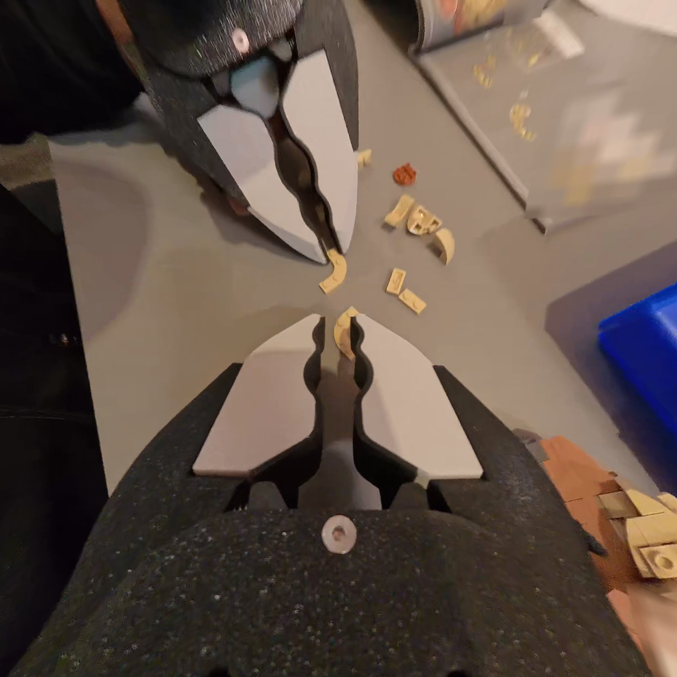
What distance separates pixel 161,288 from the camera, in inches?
Roughly 7.5 in.

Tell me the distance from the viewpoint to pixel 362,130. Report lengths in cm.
It's about 22.0 cm away.

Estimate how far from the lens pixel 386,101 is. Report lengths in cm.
Approximately 22.7 cm.

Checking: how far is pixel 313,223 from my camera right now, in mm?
198 mm.

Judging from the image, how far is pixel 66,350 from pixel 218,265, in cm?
Approximately 10.3 cm.

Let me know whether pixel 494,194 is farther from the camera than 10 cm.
yes

